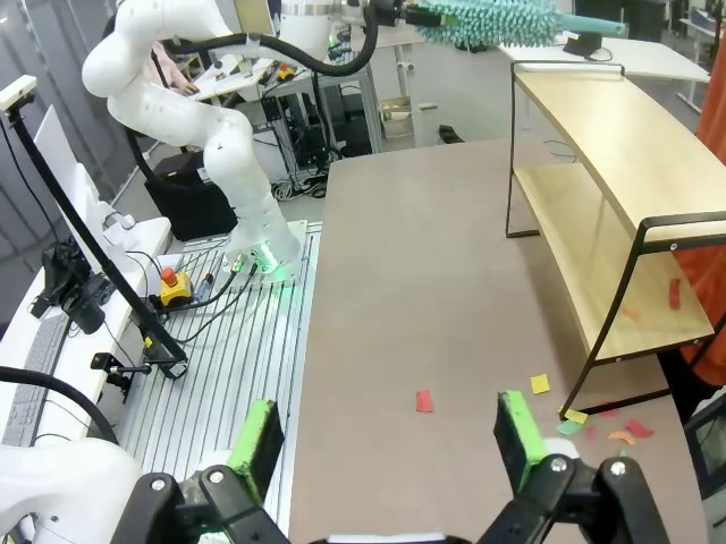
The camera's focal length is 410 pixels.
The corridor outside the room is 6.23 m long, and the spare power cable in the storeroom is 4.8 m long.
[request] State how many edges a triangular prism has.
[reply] A triangular prism has nine edges.
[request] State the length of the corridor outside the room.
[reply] 6.23 m
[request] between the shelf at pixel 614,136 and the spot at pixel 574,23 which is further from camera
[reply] spot at pixel 574,23
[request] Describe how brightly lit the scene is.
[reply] Brightly lit.
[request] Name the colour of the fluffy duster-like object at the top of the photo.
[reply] The fluffy duster-like object is teal.
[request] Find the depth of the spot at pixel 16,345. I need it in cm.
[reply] 96.4
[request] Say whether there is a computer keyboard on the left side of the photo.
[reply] Yes, there is.
